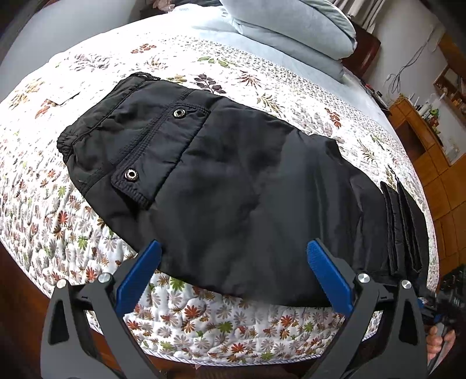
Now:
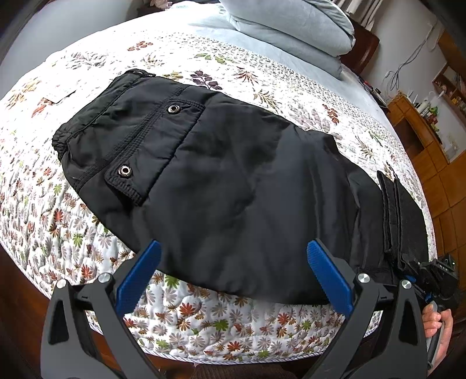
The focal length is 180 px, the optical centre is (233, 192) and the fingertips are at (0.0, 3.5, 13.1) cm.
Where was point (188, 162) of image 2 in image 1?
[194, 167]
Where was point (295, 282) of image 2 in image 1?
[299, 286]
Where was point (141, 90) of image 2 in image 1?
[147, 94]
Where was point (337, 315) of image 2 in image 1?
[339, 317]
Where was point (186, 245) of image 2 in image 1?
[194, 250]
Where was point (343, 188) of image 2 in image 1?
[346, 192]
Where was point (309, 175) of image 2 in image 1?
[312, 180]
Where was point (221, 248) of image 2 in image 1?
[228, 253]
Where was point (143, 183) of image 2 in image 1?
[149, 187]
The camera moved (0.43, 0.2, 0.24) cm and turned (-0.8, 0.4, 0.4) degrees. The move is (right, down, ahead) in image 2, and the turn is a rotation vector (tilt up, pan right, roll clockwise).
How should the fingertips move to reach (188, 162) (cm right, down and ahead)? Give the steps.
Same point in image 1: (194, 167)
Lens distortion: small
Corrected for the turn = (194, 167) rotated by (0.8, -0.4, -0.4) degrees = (192, 165)
Parallax in x = 192 - 188 = 4 px, too small to triangulate
Depth by eye ≈ 16.0 cm
Right of the camera ≈ -4.1 cm
Down from the camera ≈ -2.8 cm
Offset = (right, down, depth) - fingertips = (-4.1, -2.8, 16.0) - (0.0, 3.5, 13.1) = (-4.1, -6.3, 2.9) cm
Between the fingers? no
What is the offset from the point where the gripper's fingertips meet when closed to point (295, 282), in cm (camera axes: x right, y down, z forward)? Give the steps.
Same point in image 1: (299, 286)
Lens distortion: too large to triangulate
Depth by eye ≈ 14.4 cm
Right of the camera ≈ 5.7 cm
Down from the camera ≈ 8.3 cm
Offset = (right, down, depth) - fingertips = (5.7, 8.3, 14.4) - (0.0, 3.5, 13.1) = (5.7, 4.8, 1.3) cm
Between the fingers? no
